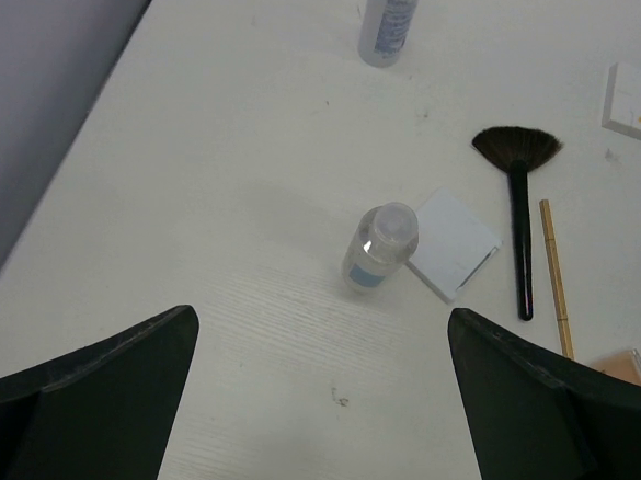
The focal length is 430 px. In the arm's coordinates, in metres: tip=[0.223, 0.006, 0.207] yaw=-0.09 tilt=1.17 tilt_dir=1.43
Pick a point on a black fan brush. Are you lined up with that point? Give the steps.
Black fan brush: pixel (518, 206)
Spot straight below the gripper: (302, 357)
Offset right in the image: about 0.191 m
Offset up in the image: about 0.136 m
Image right, in the arm's axes = (cos(yaw), sin(yaw)) = (cos(-0.09), sin(-0.09)) = (0.996, -0.090)
Image up, in the arm's axes = (-sin(yaw), cos(yaw)) = (0.090, 0.996)
Move = offset right * image right + offset up * image up = 0.191 * (0.996, -0.090) + 0.136 * (0.090, 0.996) = (0.202, 0.118) m
Goal = tip + move = (0.223, 0.006) + (0.202, 0.118) = (0.425, 0.124) m
Length of the move = sqrt(0.202^2 + 0.118^2) = 0.234 m
Lined up (within 0.02 m)? 0.234 >= 0.02, so no
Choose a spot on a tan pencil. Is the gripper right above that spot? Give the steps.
Tan pencil: pixel (557, 276)
Spot straight below the gripper: (302, 357)
Offset right in the image: about 0.223 m
Offset up in the image: about 0.073 m
Image right, in the arm's axes = (cos(yaw), sin(yaw)) = (cos(-0.09), sin(-0.09)) = (0.996, -0.090)
Image up, in the arm's axes = (-sin(yaw), cos(yaw)) = (0.090, 0.996)
Move = offset right * image right + offset up * image up = 0.223 * (0.996, -0.090) + 0.073 * (0.090, 0.996) = (0.229, 0.053) m
Goal = tip + move = (0.223, 0.006) + (0.229, 0.053) = (0.452, 0.059) m
Length of the move = sqrt(0.229^2 + 0.053^2) = 0.235 m
Lined up (within 0.02 m)? 0.235 >= 0.02, so no
